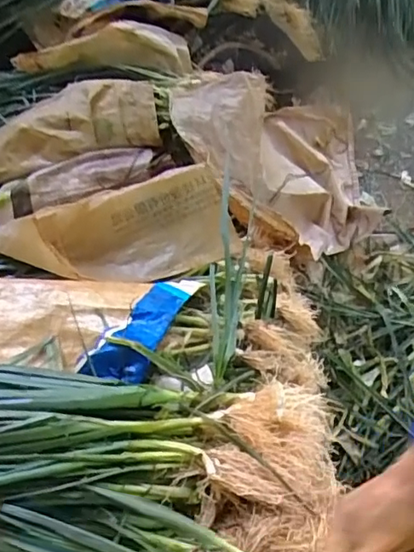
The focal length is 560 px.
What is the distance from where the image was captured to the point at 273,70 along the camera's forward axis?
162.8 cm

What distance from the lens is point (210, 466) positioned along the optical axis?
0.66 meters

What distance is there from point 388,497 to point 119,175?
955 mm

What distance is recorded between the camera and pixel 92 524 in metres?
0.64

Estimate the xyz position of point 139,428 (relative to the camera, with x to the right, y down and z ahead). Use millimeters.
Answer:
(-84, 190, 697)

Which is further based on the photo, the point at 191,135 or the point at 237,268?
the point at 191,135

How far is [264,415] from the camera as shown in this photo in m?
0.70

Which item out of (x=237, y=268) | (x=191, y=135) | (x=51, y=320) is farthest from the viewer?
(x=191, y=135)

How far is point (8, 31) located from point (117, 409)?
1178 millimetres

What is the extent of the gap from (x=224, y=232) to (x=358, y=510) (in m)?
0.71

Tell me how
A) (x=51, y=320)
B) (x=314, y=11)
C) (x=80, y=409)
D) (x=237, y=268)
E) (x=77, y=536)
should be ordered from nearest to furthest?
(x=77, y=536) → (x=80, y=409) → (x=51, y=320) → (x=237, y=268) → (x=314, y=11)

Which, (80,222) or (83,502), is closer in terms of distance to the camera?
(83,502)

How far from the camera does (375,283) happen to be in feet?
4.59

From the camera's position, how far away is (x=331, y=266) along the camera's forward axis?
1385 millimetres

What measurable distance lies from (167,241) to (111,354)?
0.34m

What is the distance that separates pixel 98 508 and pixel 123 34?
1.06m

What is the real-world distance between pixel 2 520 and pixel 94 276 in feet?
1.49

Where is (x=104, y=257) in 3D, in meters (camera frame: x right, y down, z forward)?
(-0.192, -0.033, 1.078)

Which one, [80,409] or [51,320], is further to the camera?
[51,320]

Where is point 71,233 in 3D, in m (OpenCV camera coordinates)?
(-0.245, -0.076, 1.054)

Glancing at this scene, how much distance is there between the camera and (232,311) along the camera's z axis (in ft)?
2.89

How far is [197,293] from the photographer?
0.97 metres

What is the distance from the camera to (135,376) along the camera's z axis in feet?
2.60
